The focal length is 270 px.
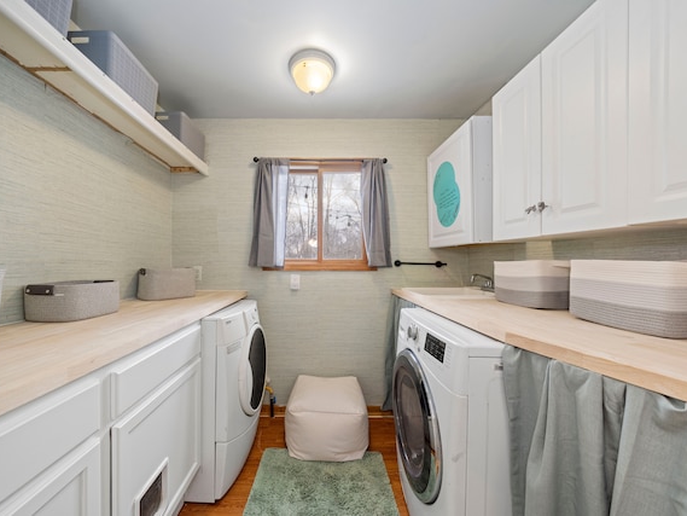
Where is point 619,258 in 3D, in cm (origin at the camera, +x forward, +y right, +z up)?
(123, 122, 0)

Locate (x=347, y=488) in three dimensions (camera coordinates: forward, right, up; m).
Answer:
(1.43, 0.01, -1.23)

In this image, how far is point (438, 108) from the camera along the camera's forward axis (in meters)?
2.13

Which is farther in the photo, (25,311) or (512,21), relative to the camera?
(512,21)

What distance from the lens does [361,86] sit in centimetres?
184

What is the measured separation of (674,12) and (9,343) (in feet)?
6.79

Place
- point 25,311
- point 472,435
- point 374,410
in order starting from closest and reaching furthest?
point 472,435, point 25,311, point 374,410

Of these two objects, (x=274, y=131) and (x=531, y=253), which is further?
(x=274, y=131)

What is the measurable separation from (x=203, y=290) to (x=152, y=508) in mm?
1449

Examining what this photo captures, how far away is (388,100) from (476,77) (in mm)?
585

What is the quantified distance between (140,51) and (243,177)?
94 cm

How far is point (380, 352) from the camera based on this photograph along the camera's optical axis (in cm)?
224

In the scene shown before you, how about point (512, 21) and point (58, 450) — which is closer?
point (58, 450)

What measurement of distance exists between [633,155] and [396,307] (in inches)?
59.1

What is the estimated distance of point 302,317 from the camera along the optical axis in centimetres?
222

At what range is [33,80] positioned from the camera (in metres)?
1.06

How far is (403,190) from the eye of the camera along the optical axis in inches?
90.1

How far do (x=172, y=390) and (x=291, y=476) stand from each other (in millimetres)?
913

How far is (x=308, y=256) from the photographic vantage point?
2305mm

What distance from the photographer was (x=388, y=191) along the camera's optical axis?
2.28m

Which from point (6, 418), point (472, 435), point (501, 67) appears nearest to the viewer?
point (6, 418)

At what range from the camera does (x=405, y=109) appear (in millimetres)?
2130

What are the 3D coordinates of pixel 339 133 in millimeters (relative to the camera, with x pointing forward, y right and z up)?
(2240, -37, 1043)
